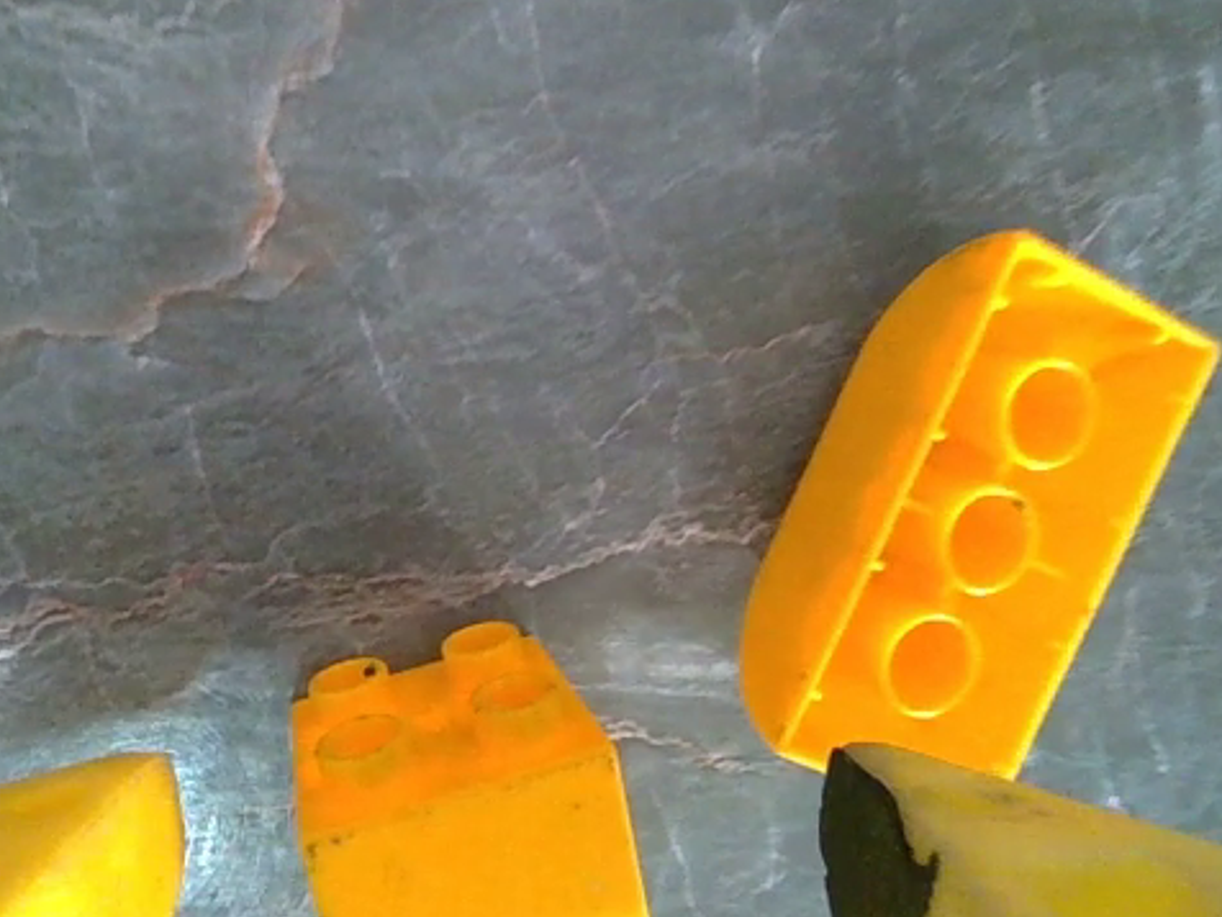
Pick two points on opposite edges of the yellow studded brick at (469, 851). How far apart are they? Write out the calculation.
True span ≈ 3.2 cm
Edges: (308, 882), (631, 821)
Span in pixels = √((631 − 308)² + (882 − 821)²) = 329 px
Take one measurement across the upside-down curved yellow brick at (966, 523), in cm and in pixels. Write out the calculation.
True span ≈ 3.7 cm
Edges: (814, 450), (1105, 591)
Span in pixels = √((1105 − 814)² + (591 − 450)²) = 323 px
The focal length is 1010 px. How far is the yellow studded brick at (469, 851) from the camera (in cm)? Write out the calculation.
Distance from the camera = focal length × true span / span in pixels = 1010 × 3.2 / 329 = 9.8 cm
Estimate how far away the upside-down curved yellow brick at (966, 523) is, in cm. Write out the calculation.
Distance from the camera = focal length × true span / span in pixels = 1010 × 3.7 / 323 = 11.6 cm
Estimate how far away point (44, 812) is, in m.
0.08
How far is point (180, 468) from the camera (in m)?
0.12
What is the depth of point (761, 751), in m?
0.14
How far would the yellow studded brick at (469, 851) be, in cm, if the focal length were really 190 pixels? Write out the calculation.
Distance from the camera = focal length × true span / span in pixels = 190 × 3.2 / 329 = 1.8 cm
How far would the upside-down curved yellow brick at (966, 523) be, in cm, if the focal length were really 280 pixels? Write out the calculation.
Distance from the camera = focal length × true span / span in pixels = 280 × 3.7 / 323 = 3.2 cm
